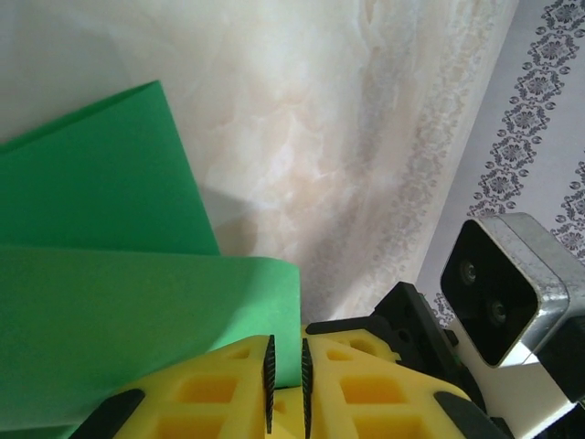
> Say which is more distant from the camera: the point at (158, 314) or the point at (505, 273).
the point at (505, 273)
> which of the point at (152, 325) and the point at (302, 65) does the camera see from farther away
the point at (302, 65)
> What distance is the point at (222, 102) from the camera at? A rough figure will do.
~0.09 m
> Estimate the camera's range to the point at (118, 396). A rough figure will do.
~0.06 m
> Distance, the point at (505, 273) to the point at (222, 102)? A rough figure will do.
~0.10 m
